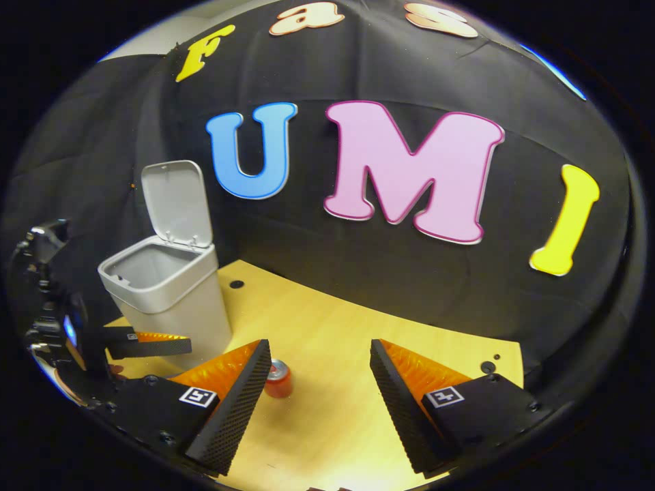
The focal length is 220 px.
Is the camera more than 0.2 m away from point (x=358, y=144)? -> Yes.
